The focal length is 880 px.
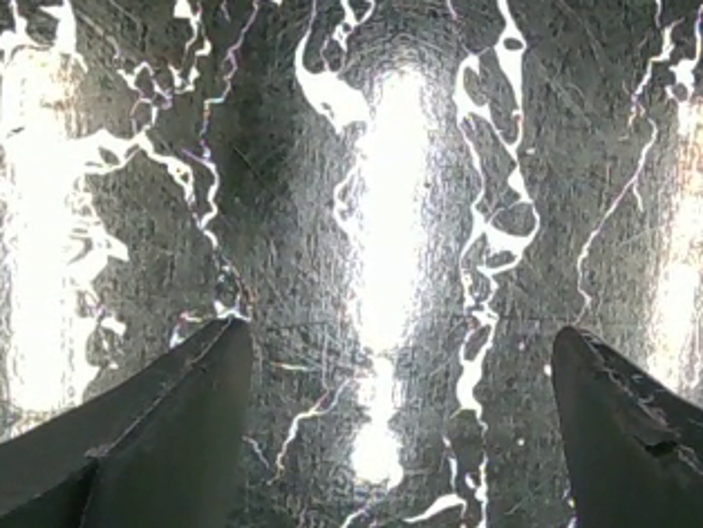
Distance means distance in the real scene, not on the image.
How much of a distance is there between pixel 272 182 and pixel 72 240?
67mm

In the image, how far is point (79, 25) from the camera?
0.895 ft

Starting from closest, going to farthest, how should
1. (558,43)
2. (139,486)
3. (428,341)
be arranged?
(139,486) → (558,43) → (428,341)

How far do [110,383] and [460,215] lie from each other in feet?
0.435

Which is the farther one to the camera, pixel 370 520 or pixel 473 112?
pixel 370 520

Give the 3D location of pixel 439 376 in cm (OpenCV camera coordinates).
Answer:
(3.3, 4.1, 32.1)

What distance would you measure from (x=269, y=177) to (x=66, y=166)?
6.4 centimetres

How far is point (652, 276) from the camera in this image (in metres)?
0.324

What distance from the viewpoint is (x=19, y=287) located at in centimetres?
29.0

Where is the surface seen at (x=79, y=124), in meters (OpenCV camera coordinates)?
(-0.085, -0.044, 0.280)

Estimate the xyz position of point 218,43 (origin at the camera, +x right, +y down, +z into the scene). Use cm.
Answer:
(-4.2, -7.0, 28.0)

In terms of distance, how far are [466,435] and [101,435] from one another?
247 millimetres

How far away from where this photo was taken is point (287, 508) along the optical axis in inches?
12.78

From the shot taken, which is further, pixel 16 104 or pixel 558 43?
pixel 558 43

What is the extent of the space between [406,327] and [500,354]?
0.038 meters

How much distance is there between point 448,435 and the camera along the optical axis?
32.7cm

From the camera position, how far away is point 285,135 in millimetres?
290

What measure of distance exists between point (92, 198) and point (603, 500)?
8.38 inches

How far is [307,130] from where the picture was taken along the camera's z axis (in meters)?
0.291

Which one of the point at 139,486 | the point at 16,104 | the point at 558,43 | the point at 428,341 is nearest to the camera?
the point at 139,486

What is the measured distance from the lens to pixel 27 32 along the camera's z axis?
0.271 m

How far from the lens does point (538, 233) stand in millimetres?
312

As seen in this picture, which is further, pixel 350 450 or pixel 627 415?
pixel 350 450
